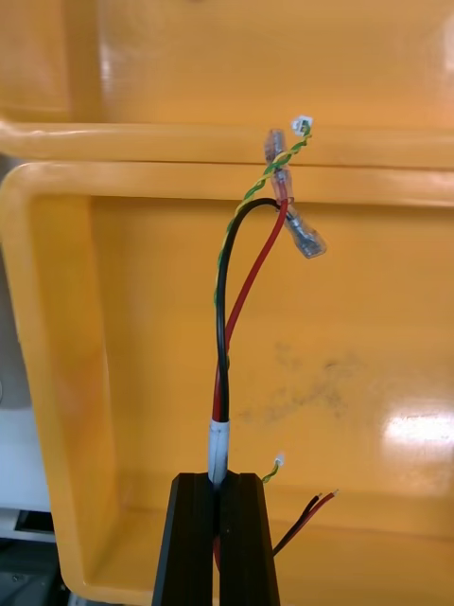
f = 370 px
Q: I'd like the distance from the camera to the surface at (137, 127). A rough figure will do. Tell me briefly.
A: The surface at (137, 127) appears at a camera distance of 16cm.
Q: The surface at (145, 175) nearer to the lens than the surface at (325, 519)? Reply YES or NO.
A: YES
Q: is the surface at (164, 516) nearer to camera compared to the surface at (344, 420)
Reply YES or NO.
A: NO
